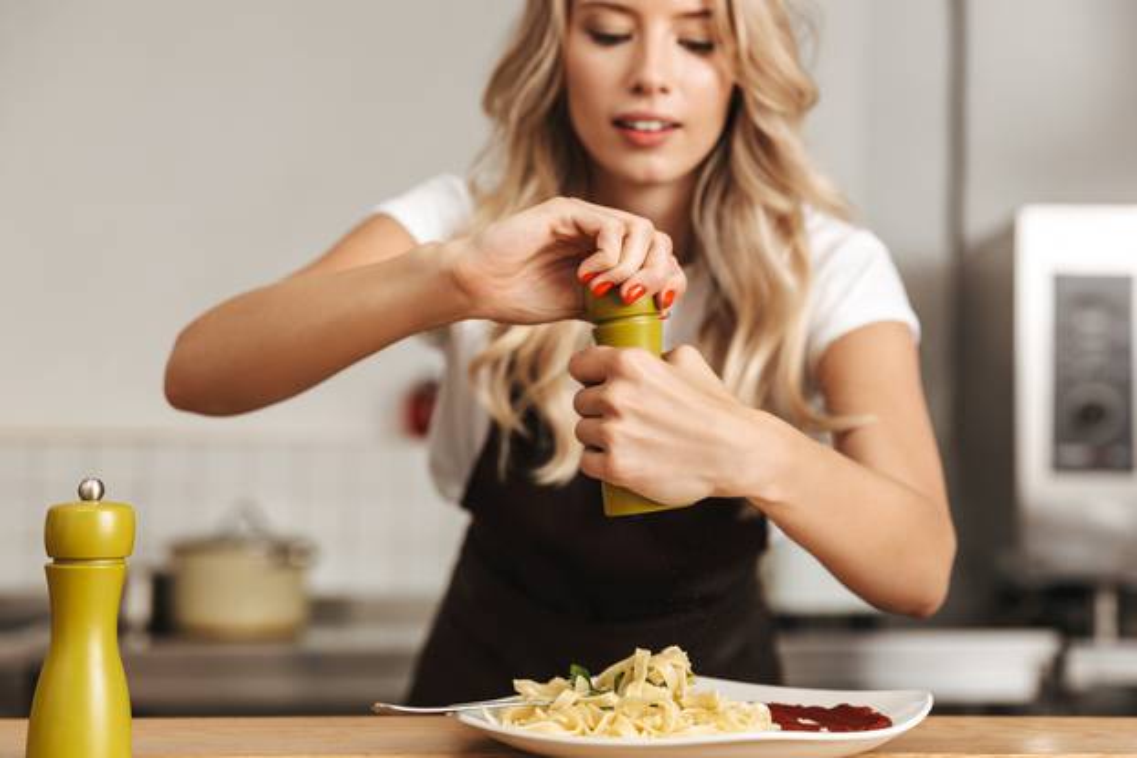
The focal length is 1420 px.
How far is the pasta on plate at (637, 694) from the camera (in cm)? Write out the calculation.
Endpoints: (498, 720), (767, 706)
Actual size: about 19.6 cm
Size in pixels = sqrt((767 - 498)^2 + (720 - 706)^2) = 269 px
Depth = focal length * actual size / size in pixels = 1420 * 19.6 / 269 = 103.5 cm
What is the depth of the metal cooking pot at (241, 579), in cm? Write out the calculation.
Endpoints: (166, 563), (315, 563)
Actual size: about 28.8 cm
Size in pixels = 315 - 166 = 149 px
Depth = focal length * actual size / size in pixels = 1420 * 28.8 / 149 = 274.5 cm
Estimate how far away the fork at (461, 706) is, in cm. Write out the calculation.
Endpoints: (373, 710), (548, 702)
Actual size: about 13.7 cm
Size in pixels = sqrt((548 - 373)^2 + (710 - 702)^2) = 175 px
Depth = focal length * actual size / size in pixels = 1420 * 13.7 / 175 = 111.2 cm
